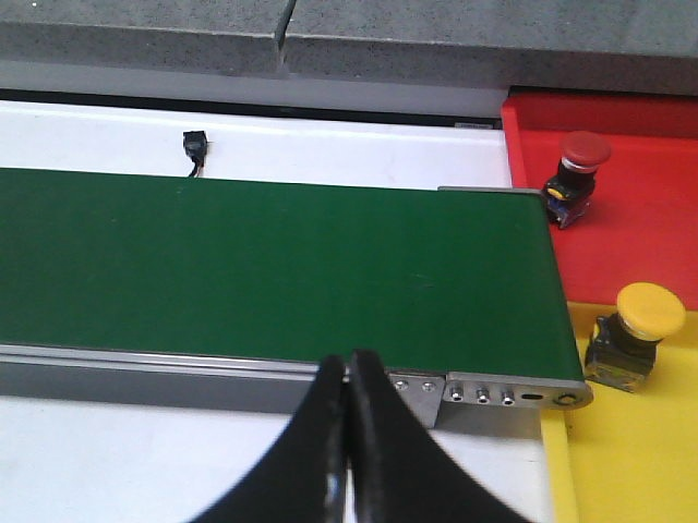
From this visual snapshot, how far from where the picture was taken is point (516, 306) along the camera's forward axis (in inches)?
13.01

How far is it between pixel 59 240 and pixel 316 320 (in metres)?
0.188

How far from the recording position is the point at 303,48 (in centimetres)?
49.8

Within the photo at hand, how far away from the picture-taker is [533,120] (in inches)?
21.27

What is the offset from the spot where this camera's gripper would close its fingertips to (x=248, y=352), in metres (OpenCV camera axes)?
(-0.060, 0.028, 0.195)

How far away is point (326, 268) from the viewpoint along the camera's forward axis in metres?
0.350

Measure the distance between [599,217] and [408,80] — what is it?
21.4cm

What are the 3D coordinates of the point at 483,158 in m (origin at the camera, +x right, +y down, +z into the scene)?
(0.135, -0.088, 0.527)

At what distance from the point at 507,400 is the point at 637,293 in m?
0.105

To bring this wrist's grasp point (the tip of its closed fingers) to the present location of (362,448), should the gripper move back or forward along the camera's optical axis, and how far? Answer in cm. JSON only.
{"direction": "back", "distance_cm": 3.5}

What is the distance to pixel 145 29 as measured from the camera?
499 mm

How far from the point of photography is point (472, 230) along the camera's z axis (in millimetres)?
371

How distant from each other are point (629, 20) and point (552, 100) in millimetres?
100

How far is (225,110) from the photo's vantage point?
0.579 metres

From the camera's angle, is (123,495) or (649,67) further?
(649,67)

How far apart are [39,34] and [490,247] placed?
46.5 cm

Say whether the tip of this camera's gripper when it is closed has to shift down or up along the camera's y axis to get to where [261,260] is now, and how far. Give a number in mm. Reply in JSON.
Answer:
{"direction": "up", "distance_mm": 24}

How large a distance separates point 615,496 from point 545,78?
1.155 feet

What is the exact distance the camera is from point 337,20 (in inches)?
20.08

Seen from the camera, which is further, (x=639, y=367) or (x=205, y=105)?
(x=205, y=105)

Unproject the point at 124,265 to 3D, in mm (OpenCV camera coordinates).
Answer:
(-144, 11, 353)

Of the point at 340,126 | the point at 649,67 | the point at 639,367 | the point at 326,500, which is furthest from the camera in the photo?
the point at 340,126

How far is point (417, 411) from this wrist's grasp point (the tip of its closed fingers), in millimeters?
229

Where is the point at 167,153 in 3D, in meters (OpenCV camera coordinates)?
(-0.176, -0.094, 0.532)

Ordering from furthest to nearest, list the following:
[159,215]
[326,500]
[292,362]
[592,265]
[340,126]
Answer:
[340,126] → [592,265] → [159,215] → [292,362] → [326,500]

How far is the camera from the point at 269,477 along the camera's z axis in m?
0.070

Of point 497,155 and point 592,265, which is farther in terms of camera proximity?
point 497,155
